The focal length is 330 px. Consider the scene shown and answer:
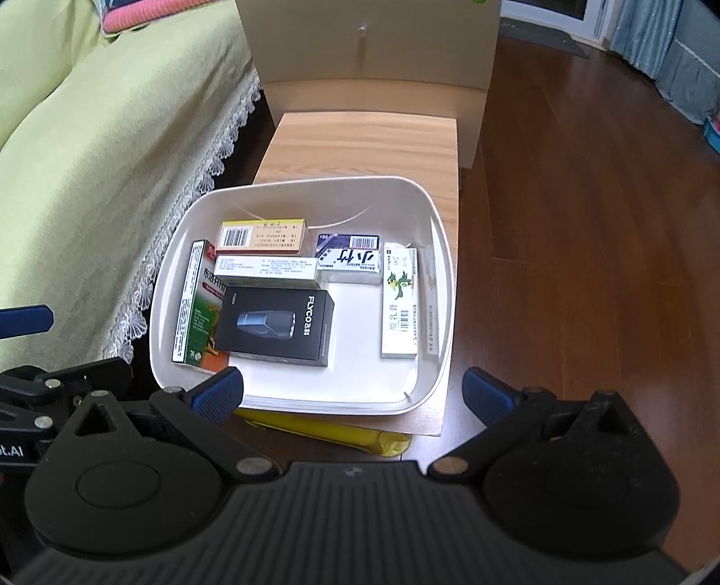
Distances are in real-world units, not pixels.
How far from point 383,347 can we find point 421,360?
0.151ft

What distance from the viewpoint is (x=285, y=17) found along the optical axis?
1.273ft

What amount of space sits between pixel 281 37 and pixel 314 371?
1.678ft

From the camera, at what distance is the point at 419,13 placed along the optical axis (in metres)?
0.353

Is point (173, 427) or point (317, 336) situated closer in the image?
point (173, 427)

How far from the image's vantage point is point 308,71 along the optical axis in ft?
1.594

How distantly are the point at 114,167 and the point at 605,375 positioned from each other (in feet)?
3.063

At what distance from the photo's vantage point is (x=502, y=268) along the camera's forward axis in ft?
2.086

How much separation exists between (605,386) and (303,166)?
695 mm

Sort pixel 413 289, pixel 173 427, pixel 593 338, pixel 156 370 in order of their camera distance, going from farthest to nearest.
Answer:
1. pixel 593 338
2. pixel 413 289
3. pixel 156 370
4. pixel 173 427

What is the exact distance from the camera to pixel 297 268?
0.353 m

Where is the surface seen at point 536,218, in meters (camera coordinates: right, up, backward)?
(0.434, 0.170, -0.687)

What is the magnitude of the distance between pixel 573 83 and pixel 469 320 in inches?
50.45

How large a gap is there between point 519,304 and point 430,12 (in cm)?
53.8

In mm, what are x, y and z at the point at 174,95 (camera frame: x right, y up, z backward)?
(-310, 345, -463)

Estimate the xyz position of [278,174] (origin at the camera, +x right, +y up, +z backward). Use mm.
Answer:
(-115, 186, -509)

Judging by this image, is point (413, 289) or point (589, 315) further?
point (589, 315)

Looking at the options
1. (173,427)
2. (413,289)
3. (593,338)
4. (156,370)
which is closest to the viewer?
(173,427)

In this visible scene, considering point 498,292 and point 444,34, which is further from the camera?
point 498,292

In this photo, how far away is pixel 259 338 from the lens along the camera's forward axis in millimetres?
368

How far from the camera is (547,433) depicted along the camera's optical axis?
7.3 centimetres

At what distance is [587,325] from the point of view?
0.563 m

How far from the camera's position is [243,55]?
25.01 inches
